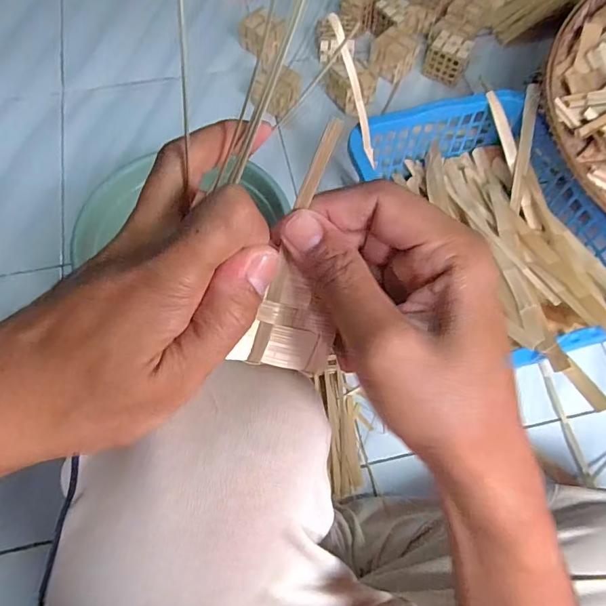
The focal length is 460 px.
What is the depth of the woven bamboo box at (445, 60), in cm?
89.3
